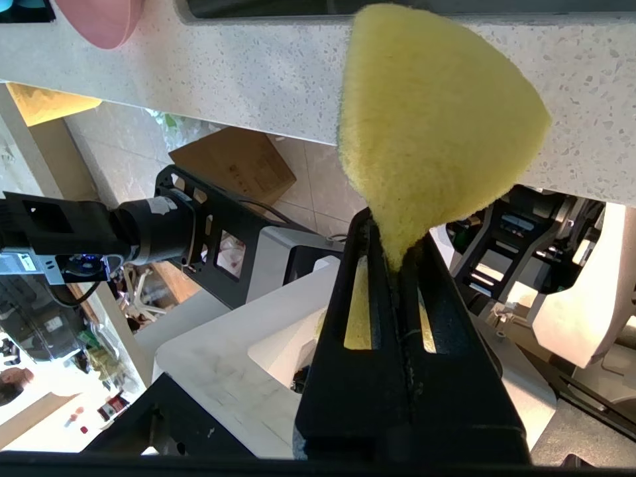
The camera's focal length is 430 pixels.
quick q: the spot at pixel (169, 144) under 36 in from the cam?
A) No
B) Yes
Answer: A)
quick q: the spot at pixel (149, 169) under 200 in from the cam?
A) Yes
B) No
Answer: A)
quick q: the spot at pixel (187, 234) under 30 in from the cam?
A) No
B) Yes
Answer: B)
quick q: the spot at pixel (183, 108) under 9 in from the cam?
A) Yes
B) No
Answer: B)
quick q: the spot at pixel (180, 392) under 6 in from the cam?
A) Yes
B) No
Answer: B)
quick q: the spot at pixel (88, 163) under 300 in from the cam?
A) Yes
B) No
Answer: A)
